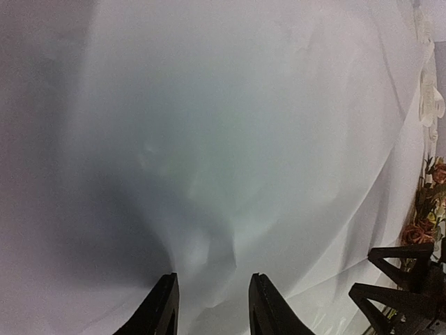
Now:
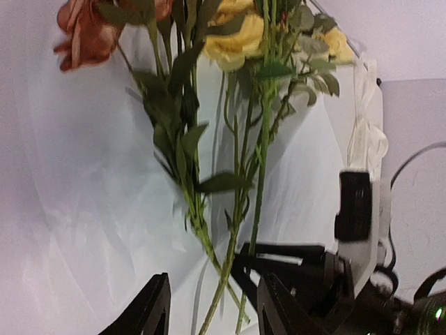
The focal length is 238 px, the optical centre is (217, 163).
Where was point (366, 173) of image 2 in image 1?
moved
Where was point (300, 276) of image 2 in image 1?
moved
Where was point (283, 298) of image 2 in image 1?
on the gripper
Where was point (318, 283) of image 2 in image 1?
moved
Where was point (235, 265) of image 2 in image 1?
moved
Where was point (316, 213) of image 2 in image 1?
[401, 163]
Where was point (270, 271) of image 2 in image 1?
moved
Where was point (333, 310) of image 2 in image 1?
moved
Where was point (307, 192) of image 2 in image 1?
[397, 137]
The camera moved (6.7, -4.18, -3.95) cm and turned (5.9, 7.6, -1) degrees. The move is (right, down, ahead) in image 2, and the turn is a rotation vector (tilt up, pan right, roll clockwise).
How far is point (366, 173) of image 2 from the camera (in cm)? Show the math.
Match in image 1: it moved, so can't triangulate
Estimated depth ≈ 14.5 cm
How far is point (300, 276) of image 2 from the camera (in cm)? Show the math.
Match in image 1: it moved, so can't triangulate
Estimated depth ≈ 15.0 cm
